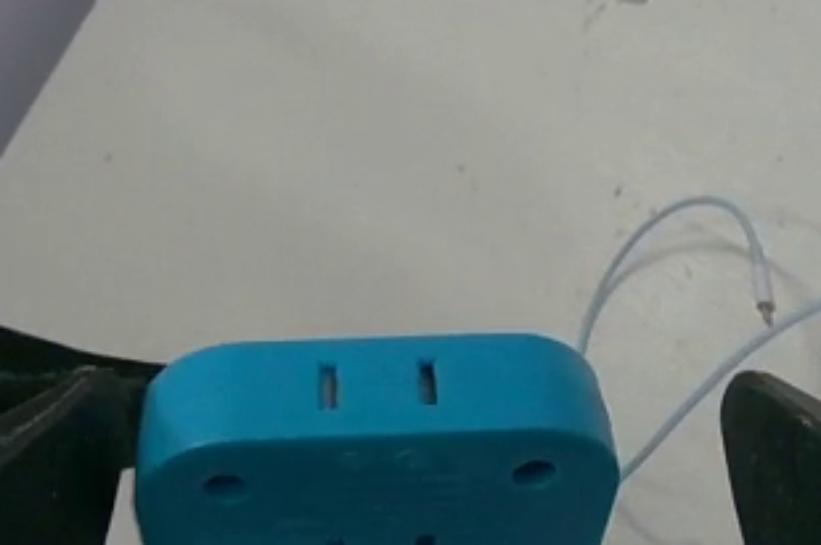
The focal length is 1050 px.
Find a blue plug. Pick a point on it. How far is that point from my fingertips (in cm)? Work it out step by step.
Where the fingertips would meet: pixel (422, 398), depth ≈ 14.9 cm
Blue plug: pixel (395, 482), depth ≈ 13.1 cm
Ahead = object depth − fingertip depth = 13.1 − 14.9 = -1.8 cm
Right of the fingertips ≈ -0.3 cm
Down from the fingertips ≈ 0.8 cm
Total distance = √(ahead² + right² + down²) = √((-1.8)² + (-0.3)² + 0.8²) = 2.0 cm
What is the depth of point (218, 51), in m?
0.572
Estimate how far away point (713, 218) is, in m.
0.426
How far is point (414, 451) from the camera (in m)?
0.127
